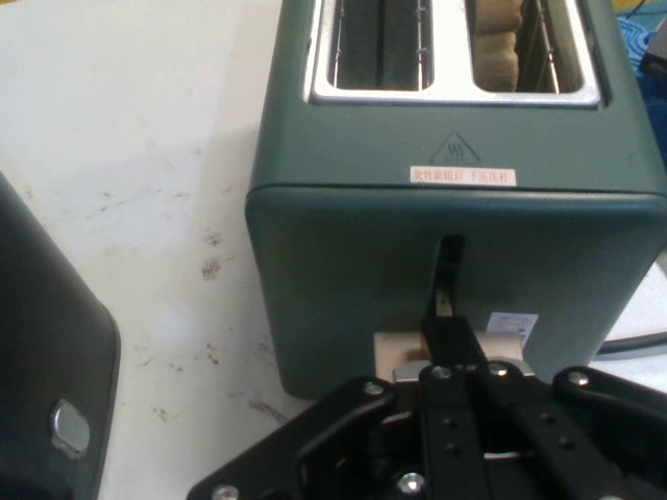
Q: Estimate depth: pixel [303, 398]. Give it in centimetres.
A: 30.3
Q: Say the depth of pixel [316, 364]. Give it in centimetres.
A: 26.9
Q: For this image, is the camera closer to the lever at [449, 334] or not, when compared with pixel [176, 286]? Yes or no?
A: yes
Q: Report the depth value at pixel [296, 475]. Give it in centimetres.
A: 10.9
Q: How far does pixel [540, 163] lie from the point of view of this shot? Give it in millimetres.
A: 186
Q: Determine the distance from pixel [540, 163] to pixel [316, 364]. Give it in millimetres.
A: 130
